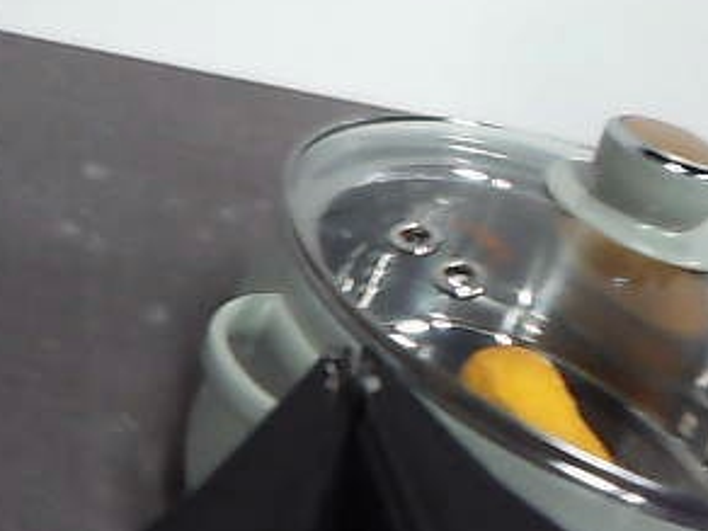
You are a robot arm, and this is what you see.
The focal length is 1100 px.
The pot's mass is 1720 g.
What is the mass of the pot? The pot's mass is 1720 g.
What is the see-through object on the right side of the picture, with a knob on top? A glass lid
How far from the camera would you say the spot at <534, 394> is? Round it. 16 in.
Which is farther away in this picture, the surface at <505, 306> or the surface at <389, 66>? The surface at <389, 66>.
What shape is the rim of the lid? The rim of the lid is round.
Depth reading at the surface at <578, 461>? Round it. 11 in.
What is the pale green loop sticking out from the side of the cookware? A handle
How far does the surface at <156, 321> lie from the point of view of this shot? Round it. 21 in.
